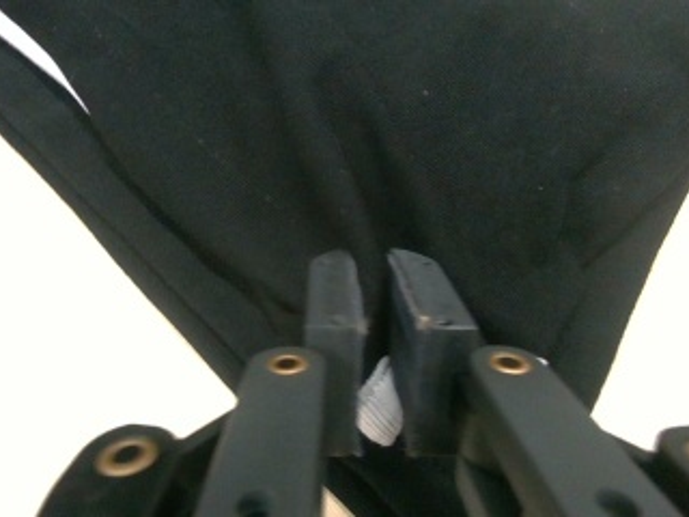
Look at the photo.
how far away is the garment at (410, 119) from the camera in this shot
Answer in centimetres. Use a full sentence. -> From the viewpoint of this photo, the garment at (410, 119) is 15.7 centimetres away.
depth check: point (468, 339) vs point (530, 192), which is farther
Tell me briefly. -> For point (468, 339) versus point (530, 192), the deeper object is point (530, 192).
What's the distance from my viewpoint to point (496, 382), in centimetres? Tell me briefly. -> The depth of point (496, 382) is 6.8 centimetres.
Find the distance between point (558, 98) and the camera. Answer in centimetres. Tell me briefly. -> In camera coordinates, point (558, 98) has a depth of 15.8 centimetres.
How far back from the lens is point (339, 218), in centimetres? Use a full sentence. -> From the look of it, point (339, 218) is 14.4 centimetres from the camera.
